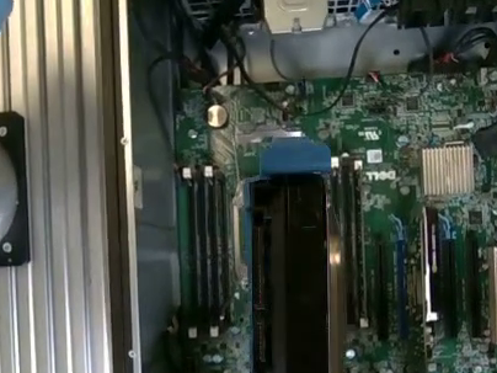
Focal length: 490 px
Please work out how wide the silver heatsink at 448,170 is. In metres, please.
About 0.045 metres.
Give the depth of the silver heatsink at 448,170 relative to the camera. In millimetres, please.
I'd say 433 millimetres.
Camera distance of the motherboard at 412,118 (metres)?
It's 0.444 metres away.
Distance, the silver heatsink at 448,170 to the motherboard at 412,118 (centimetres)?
Around 5.8 centimetres.
